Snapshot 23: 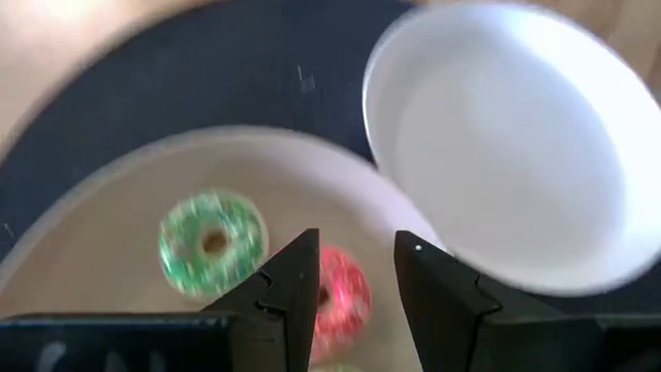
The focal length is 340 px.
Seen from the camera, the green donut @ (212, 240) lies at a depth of 6.3 inches.
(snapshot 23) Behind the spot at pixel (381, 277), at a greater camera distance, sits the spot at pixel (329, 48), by 2.5 inches.
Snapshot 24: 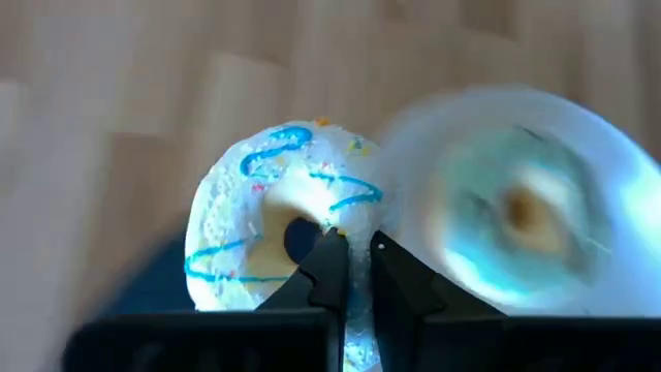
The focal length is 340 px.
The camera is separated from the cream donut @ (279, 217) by 4.4 inches.
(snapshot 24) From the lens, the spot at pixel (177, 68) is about 6.9 inches away.
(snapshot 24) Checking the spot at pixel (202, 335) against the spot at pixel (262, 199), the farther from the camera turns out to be the spot at pixel (262, 199).
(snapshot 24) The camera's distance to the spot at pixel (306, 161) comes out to 4.1 inches.
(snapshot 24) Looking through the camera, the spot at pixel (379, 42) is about 7.8 inches away.
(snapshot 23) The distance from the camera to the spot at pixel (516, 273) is 7.0 inches.
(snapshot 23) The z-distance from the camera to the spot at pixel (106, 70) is 8.0 inches.
